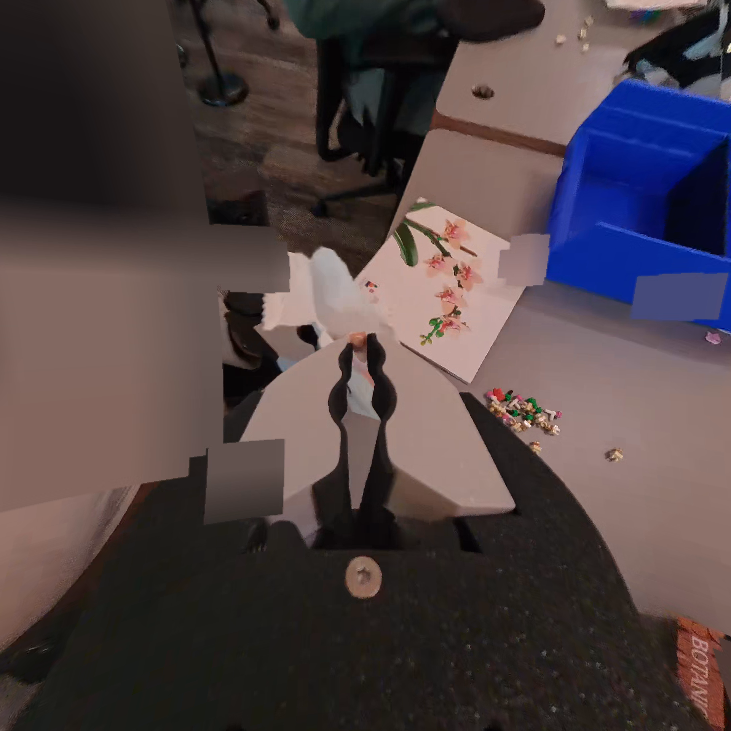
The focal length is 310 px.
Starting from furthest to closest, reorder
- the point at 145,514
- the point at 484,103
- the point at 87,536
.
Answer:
the point at 484,103 > the point at 87,536 > the point at 145,514

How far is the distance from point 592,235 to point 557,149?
0.254m

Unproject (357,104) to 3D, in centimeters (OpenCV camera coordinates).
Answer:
(-2.0, -64.6, 76.1)

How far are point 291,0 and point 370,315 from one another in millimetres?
724

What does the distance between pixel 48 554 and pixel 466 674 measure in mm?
340

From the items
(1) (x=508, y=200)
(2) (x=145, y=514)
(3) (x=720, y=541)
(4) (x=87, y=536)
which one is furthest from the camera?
(1) (x=508, y=200)

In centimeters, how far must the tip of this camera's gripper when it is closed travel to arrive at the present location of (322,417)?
6.4

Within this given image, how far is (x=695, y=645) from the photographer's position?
0.735 feet

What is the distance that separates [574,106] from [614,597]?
0.666m

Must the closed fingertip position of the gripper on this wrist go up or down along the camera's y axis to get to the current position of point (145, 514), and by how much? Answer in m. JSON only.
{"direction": "down", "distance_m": 0.040}

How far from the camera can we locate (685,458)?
12.20 inches

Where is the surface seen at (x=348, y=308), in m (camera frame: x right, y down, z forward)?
(-0.009, -0.030, 0.159)

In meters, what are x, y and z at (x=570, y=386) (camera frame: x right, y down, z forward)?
(0.223, 0.023, 0.333)

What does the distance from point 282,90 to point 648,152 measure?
1.830 m

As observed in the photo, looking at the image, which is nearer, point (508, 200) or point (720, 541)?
point (720, 541)

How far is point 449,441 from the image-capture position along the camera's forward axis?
78 mm

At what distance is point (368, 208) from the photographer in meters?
1.316

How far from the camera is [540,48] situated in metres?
0.521

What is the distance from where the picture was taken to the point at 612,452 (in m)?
0.308

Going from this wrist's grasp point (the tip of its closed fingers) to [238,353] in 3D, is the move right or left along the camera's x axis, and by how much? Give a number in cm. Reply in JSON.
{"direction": "left", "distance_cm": 12.7}

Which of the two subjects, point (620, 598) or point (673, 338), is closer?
point (620, 598)

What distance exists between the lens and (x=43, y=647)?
0.267m

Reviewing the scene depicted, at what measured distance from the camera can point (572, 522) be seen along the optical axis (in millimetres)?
61

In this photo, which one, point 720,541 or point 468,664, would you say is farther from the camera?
point 720,541

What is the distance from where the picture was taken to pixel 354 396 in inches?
8.26

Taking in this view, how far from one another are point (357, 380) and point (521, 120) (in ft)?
1.688

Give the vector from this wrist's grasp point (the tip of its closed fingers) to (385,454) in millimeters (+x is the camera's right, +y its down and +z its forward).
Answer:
(6, 33, -66)
